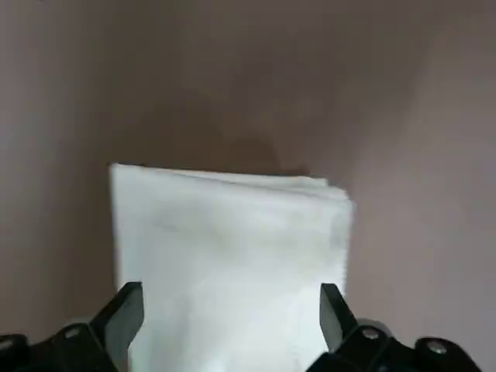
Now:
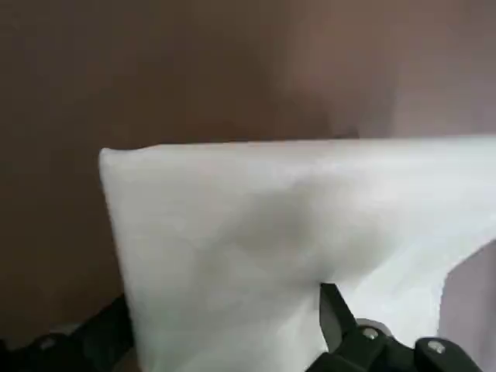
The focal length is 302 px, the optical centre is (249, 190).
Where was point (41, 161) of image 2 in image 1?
[92, 167]
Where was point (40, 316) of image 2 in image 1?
[84, 235]
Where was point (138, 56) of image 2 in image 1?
[141, 121]
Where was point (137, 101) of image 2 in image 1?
[139, 143]
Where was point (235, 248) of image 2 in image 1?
[171, 227]
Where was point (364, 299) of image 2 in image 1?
[269, 285]
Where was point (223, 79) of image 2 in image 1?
[191, 132]
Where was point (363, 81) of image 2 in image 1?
[313, 134]
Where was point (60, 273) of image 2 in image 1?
[94, 218]
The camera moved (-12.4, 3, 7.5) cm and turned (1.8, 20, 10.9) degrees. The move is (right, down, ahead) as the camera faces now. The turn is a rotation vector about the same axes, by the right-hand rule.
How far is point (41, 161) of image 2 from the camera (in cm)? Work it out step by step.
Match in image 1: (92, 167)
Lens distortion: small
Without the rotation = (92, 167) rotated by (-1.8, -20, -10.9) degrees = (-81, 223)
Disparity in x = -81 - 41 = -122 px
Pixels from centre = -81 - 249 = -330 px
Depth = (focal length · move right - pixels from centre · move ahead) / disparity = (302 · (-12.4) - (-330) · 7.5) / (-122) = (-3744.8 - (-2475)) / (-122) = -1269.8 / (-122) = 10.4 cm
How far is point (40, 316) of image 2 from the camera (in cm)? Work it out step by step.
Match in image 1: (84, 235)
Lens distortion: small
Without the rotation = (84, 235) rotated by (-1.8, -20, -10.9) degrees = (-77, 314)
Disparity in x = -77 - 40 = -117 px
Pixels from centre = -77 - 249 = -326 px
Depth = (focal length · move right - pixels from centre · move ahead) / disparity = (302 · (-12.4) - (-326) · 7.5) / (-117) = (-3744.8 - (-2445)) / (-117) = -1299.8 / (-117) = 11.1 cm
